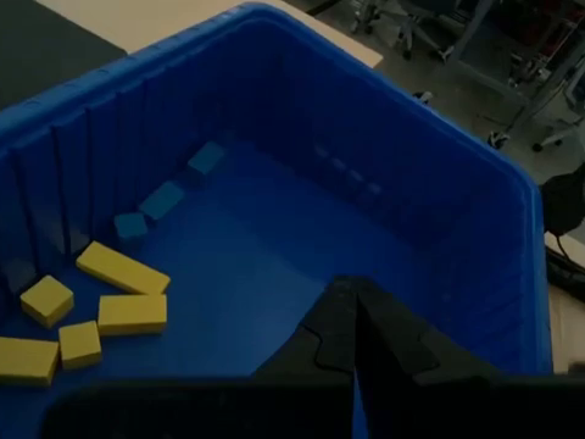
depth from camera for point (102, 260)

41.0 cm.

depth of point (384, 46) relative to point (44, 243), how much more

276.5 cm.

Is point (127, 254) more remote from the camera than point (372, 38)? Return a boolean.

False

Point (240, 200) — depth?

54.2 cm.

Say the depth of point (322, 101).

53.3 cm.

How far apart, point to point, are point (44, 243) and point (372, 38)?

329.3 cm.

